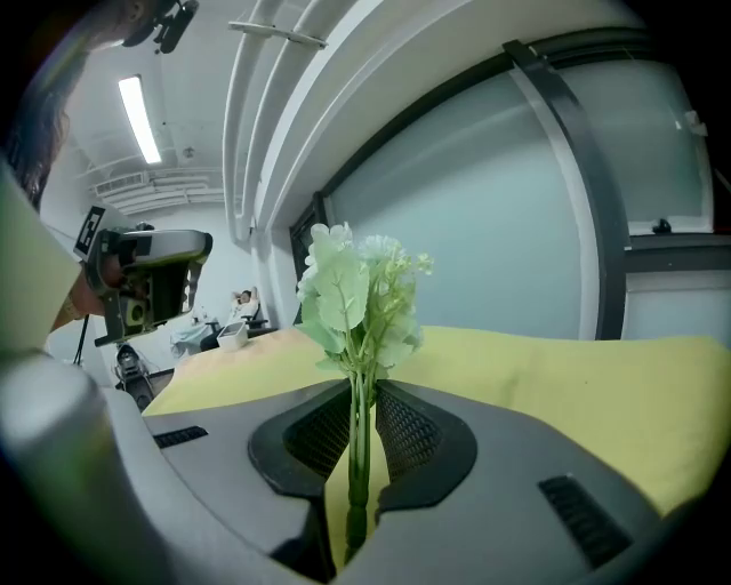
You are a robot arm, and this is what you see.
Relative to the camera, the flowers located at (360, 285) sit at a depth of 9.9 centimetres.
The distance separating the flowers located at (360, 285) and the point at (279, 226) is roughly 248.7 centimetres.
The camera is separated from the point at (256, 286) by 258.4 centimetres.
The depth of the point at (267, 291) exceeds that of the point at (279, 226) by 44.2 centimetres.
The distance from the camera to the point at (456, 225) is 69.2 centimetres.
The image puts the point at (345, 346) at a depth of 9.7 centimetres.
